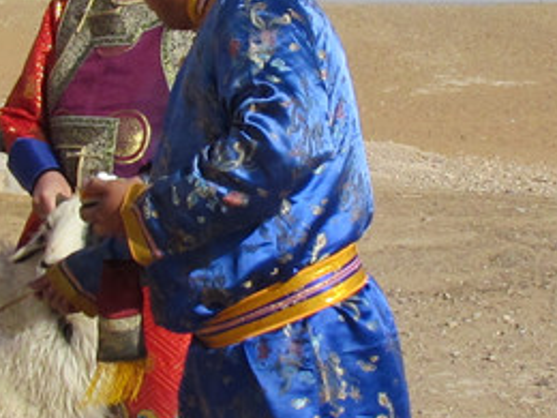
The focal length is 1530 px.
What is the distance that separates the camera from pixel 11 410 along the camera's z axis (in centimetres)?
406

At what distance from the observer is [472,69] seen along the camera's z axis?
86.1 ft

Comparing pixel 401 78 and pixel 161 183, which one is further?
pixel 401 78

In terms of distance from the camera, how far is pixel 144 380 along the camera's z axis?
13.3 ft

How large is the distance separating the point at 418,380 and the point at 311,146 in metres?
4.25

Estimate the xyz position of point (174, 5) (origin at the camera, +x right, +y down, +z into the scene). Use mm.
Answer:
(-193, -378, 2853)

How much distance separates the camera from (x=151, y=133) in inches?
161

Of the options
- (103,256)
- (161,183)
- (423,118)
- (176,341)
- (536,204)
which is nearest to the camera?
(161,183)

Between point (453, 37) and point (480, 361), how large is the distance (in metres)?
23.1

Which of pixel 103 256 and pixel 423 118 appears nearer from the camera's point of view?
pixel 103 256

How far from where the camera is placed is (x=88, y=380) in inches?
160

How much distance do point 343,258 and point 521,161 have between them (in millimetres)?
15913

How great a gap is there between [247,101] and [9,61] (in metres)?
24.6

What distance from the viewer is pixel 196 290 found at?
266 cm

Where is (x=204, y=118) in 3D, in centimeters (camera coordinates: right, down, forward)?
(-13, -16, 271)

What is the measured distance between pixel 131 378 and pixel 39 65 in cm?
93

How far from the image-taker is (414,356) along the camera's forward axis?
7.05m

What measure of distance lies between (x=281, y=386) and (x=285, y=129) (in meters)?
0.47

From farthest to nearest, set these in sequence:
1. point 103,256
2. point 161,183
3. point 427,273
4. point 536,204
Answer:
point 536,204
point 427,273
point 103,256
point 161,183

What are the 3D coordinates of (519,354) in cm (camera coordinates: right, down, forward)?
(111, 67, 702)

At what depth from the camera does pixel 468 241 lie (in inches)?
406

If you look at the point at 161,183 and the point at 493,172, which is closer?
the point at 161,183

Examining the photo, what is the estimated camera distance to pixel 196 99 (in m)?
2.73
